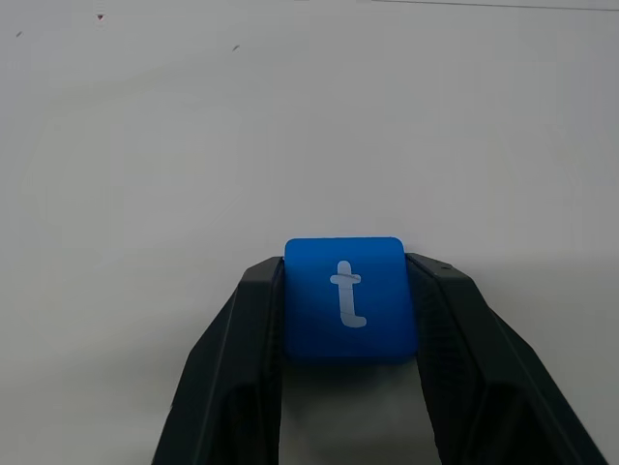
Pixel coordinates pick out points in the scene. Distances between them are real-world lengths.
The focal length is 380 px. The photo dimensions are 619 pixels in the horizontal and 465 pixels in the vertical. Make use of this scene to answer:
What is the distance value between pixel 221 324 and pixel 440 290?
4.2 centimetres

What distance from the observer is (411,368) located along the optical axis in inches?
4.11

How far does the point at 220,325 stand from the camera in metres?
0.07

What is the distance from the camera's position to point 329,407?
0.10 metres

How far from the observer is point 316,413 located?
9.6 centimetres

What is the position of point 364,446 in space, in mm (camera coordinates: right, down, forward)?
(14, 51, 92)

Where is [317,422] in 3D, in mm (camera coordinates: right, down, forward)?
(3, 47, 95)

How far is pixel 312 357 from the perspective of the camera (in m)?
0.09

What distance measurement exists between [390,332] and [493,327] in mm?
27

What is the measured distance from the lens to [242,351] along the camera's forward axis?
63 millimetres

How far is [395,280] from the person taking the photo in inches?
3.63

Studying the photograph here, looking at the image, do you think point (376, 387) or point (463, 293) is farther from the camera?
point (376, 387)

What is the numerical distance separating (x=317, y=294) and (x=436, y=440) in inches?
1.51

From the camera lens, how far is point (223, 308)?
72 millimetres

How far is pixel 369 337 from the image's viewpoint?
87 mm

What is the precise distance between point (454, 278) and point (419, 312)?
0.01 metres

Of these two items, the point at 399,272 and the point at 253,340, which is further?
the point at 399,272

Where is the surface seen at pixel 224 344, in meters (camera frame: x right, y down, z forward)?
(-0.014, 0.019, 0.064)
